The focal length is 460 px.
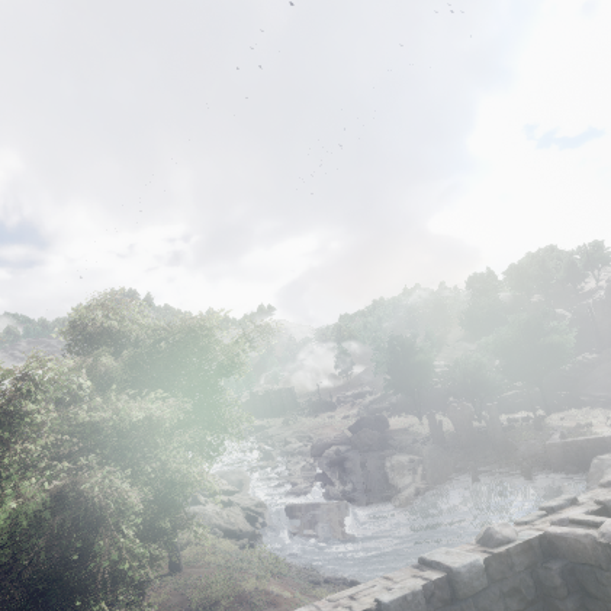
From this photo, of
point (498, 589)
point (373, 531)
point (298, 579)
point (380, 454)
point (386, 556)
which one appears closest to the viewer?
point (498, 589)

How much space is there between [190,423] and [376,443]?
3923cm

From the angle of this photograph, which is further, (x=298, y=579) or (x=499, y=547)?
(x=298, y=579)

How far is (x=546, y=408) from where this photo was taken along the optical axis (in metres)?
54.3

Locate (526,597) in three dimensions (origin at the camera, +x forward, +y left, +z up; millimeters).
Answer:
(5769, -2872, -3797)

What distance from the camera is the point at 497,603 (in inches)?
222

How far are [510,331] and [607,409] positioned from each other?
14219 millimetres

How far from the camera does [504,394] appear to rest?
214 feet

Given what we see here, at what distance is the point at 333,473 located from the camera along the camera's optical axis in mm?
53588

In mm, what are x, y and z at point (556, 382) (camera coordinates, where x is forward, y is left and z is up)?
(62937, -35991, -11215)

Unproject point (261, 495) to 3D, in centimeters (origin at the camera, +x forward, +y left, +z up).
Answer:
(5499, 475, -2228)

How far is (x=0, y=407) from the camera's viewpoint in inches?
310

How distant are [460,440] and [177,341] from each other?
1517 inches

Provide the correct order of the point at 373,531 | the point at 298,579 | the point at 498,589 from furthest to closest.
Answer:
the point at 373,531 → the point at 298,579 → the point at 498,589

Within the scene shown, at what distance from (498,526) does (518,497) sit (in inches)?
1447

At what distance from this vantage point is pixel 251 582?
1804 centimetres

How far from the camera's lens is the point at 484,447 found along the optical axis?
46.1 m

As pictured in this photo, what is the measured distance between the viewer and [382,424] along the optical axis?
63889 millimetres

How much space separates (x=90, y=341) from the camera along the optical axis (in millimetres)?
20125

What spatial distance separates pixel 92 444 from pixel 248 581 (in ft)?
36.4

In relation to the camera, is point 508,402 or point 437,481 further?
point 508,402

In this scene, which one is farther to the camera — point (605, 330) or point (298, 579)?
point (605, 330)

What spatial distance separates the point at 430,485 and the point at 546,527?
42.6 meters
